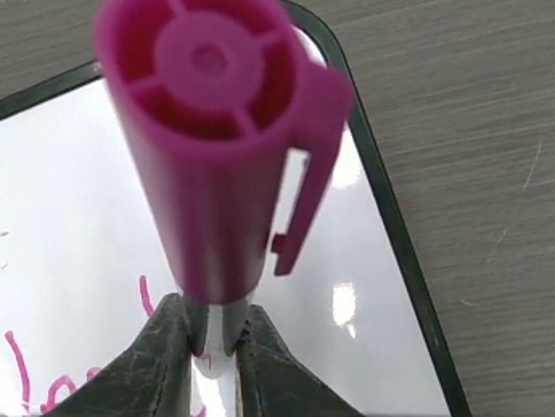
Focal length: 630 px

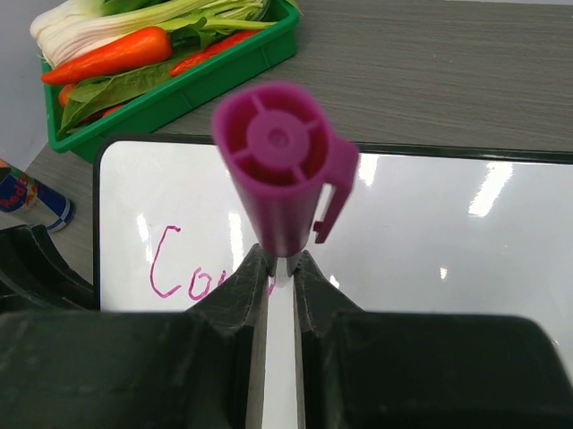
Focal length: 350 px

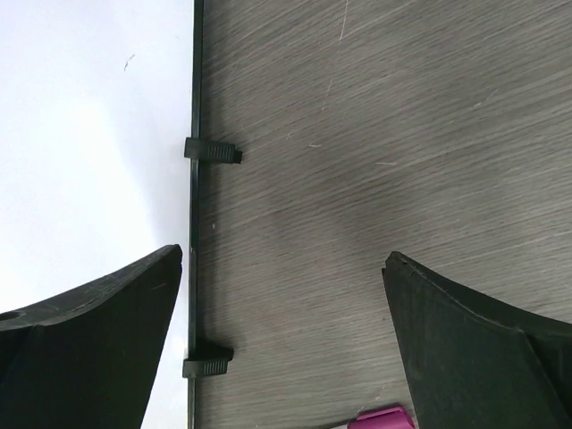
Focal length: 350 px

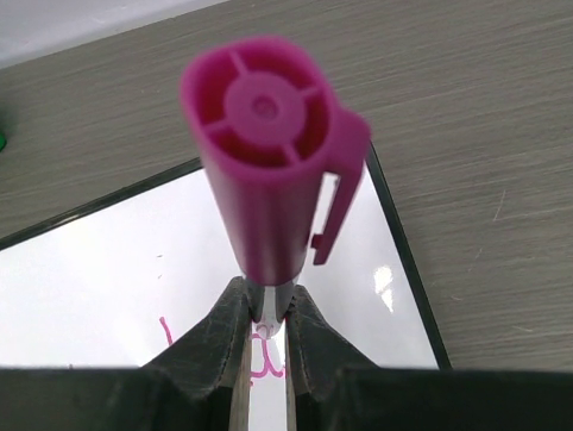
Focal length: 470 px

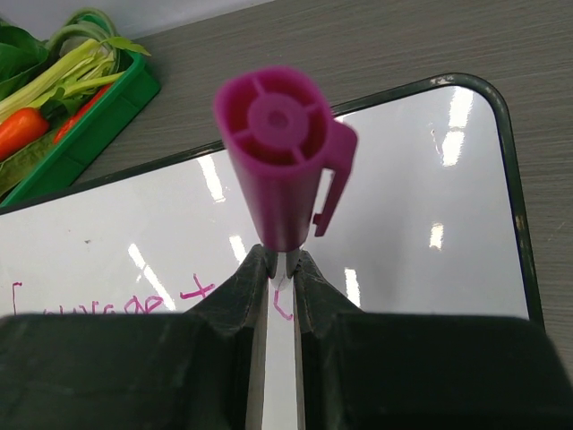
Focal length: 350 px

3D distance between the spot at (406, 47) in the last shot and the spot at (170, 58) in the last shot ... 36.7 cm.
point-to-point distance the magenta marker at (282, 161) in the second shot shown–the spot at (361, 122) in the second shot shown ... 38.6 cm.
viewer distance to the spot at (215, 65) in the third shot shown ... 24.7 cm.
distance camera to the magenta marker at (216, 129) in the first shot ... 5.7 cm.
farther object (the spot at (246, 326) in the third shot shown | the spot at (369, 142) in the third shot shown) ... The spot at (246, 326) in the third shot shown.
